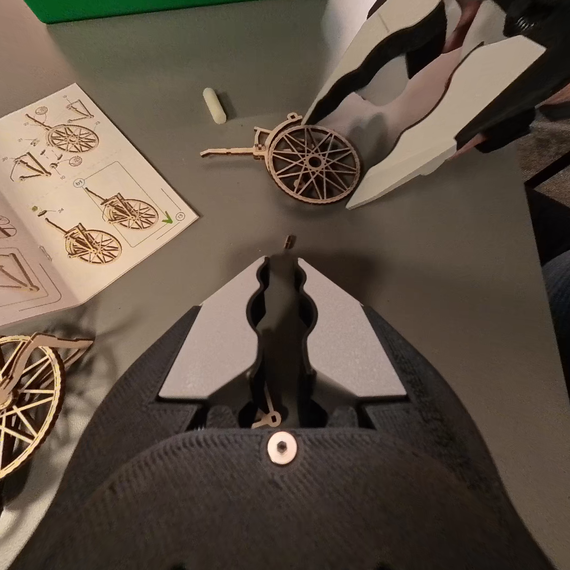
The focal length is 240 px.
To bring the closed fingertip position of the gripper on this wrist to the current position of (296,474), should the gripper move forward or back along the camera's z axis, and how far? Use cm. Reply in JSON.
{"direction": "back", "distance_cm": 10.6}

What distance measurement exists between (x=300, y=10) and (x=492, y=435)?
1.200 feet

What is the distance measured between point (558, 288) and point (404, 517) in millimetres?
291

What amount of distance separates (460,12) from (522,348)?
0.196 m

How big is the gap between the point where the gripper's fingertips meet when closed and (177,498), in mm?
123

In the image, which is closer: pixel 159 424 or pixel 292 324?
pixel 159 424

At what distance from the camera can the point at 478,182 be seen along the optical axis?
17.6 cm

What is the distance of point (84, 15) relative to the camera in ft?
0.686

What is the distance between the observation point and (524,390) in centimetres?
13.7

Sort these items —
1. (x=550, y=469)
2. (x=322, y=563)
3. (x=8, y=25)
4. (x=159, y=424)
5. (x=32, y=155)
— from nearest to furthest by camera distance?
1. (x=322, y=563)
2. (x=159, y=424)
3. (x=550, y=469)
4. (x=32, y=155)
5. (x=8, y=25)

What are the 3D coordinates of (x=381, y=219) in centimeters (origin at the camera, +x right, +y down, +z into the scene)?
(6.7, -4.6, 16.6)

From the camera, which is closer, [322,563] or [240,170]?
[322,563]

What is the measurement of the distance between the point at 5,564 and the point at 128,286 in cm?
13.7

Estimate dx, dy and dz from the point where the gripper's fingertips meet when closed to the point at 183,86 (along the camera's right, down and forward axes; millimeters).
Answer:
(-83, -146, 42)

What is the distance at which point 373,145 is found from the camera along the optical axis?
0.600 feet

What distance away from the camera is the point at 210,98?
18.1 centimetres

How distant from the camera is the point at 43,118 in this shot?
0.181m

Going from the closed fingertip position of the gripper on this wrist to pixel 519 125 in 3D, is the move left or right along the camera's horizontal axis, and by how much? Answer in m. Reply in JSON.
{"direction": "right", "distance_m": 0.125}

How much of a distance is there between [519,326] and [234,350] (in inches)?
6.92

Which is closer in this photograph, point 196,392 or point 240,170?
point 196,392

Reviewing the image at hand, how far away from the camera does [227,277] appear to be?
152mm

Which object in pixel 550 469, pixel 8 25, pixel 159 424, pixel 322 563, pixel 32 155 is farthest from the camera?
pixel 8 25

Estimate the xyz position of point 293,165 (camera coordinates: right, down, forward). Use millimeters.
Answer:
(6, -84, 168)

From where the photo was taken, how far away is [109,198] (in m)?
0.164

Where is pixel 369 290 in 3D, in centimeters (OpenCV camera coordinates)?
(5.4, 0.3, 15.2)

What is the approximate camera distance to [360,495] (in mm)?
44

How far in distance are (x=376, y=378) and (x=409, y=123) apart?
0.689ft
